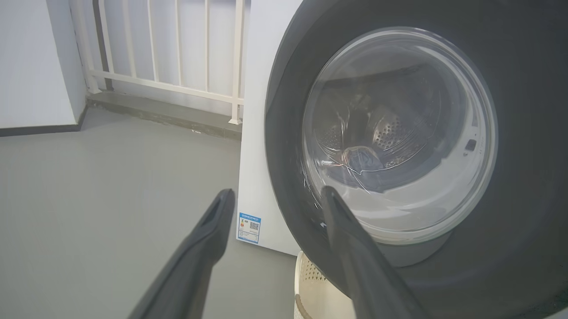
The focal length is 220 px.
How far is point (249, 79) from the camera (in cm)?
43.9
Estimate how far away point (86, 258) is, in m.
0.558
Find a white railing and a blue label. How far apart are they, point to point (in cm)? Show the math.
White railing: at (177, 48), depth ~ 111.6 cm
Blue label: at (249, 227), depth ~ 62.9 cm
Difference across the image ~ 88.2 cm
Depth difference = 111.6 - 62.9 = 48.7 cm
Straight-line distance = sqrt(difference across the image**2 + depth difference**2) = sqrt(88.2**2 + 48.7**2) = 100.8 cm
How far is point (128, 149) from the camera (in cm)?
106.5
